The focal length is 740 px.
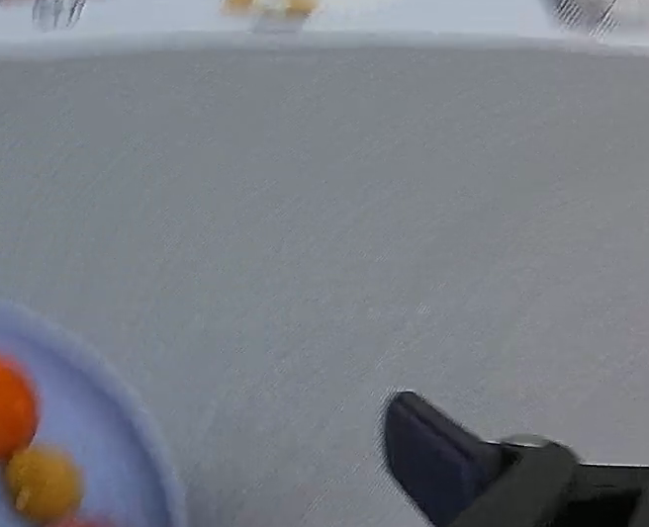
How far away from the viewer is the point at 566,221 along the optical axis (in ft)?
1.22

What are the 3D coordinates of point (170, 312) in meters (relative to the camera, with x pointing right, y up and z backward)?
(-0.063, -0.021, -0.301)

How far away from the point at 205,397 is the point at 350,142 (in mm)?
170

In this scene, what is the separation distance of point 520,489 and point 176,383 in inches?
8.32

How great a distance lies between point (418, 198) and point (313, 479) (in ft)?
0.53

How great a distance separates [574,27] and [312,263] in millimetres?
318

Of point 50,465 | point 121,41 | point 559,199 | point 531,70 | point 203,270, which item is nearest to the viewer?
point 50,465

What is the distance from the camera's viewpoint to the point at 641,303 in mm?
343

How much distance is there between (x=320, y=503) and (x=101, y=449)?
0.262 ft

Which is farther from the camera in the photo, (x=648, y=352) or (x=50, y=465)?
(x=648, y=352)

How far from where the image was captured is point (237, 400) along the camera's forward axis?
0.28 m

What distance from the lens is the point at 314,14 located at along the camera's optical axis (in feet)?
1.51

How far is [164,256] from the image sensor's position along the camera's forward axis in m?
0.32

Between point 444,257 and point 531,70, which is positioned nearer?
point 444,257

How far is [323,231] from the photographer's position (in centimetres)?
34.4

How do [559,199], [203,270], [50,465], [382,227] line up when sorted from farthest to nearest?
[559,199]
[382,227]
[203,270]
[50,465]

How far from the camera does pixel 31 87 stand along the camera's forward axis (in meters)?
0.38

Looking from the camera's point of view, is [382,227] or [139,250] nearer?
[139,250]

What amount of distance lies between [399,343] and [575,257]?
0.367ft

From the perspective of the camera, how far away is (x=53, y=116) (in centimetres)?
37.0

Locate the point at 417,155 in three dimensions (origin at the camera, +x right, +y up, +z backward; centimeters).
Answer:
(5.0, 5.6, -38.9)

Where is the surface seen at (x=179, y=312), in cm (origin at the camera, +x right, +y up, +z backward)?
(-6.0, -2.1, -30.1)

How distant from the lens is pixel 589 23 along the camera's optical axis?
517mm
